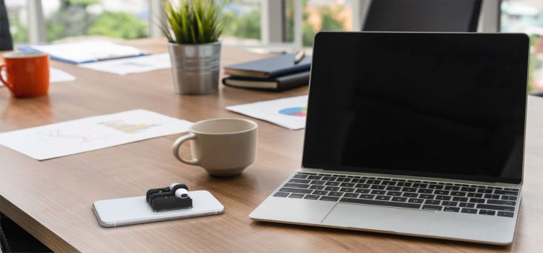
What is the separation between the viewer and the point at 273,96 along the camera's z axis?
151cm

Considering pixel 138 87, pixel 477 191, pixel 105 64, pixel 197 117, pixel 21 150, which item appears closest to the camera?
pixel 477 191

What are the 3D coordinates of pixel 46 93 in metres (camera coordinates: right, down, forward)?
(-0.57, -0.08, 1.59)

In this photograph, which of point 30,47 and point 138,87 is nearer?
point 138,87

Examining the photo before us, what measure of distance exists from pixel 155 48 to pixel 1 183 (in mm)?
1499

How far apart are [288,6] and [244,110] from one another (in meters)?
2.82

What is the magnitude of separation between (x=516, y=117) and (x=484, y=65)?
8cm

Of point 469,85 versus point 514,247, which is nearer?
point 514,247

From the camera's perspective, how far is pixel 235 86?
5.29ft

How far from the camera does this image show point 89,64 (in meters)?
2.05

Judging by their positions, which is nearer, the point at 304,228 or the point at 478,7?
the point at 304,228

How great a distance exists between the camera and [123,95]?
155 cm

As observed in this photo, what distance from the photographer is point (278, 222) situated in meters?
0.75

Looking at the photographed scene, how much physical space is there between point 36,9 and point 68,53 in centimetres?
178

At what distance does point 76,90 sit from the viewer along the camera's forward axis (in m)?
1.63

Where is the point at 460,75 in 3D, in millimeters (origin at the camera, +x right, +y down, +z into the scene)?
(260, -71, 862)

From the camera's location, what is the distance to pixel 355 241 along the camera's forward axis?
0.69 meters

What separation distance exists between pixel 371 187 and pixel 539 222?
0.21m

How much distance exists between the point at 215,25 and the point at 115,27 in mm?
2763

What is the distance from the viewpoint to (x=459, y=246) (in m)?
0.67

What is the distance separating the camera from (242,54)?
84.6 inches

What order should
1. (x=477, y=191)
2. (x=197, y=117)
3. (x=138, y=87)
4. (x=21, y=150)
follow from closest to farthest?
(x=477, y=191)
(x=21, y=150)
(x=197, y=117)
(x=138, y=87)

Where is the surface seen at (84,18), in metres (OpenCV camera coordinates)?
(-1.19, -0.68, 3.98)
